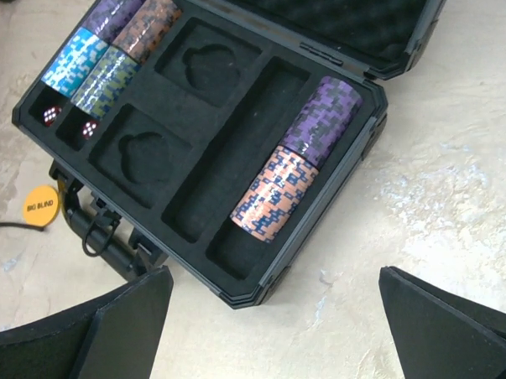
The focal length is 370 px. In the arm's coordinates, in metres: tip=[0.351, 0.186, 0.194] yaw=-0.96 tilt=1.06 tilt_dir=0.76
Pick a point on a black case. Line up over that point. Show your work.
Black case: pixel (299, 28)
Where the gripper would land: (331, 285)
Offset right in the picture ≈ -0.008 m
Offset up in the picture ≈ 0.218 m
Picture right, in the arm's axes = (cos(yaw), sin(yaw)) = (cos(-0.96), sin(-0.96)) = (0.574, -0.819)
Picture up, in the arm's axes = (-sin(yaw), cos(yaw)) = (0.819, 0.574)
Move = offset right × picture right + offset up × picture up = -0.008 × (0.574, -0.819) + 0.218 × (0.819, 0.574) = (0.174, 0.132) m
Goal = tip + move = (0.351, 0.186) + (0.174, 0.132) = (0.525, 0.318) m
Distance to move = √(0.174² + 0.132²) = 0.218 m
Lined up to begin with (within 0.02 m)? 0.218 ≥ 0.02, so no
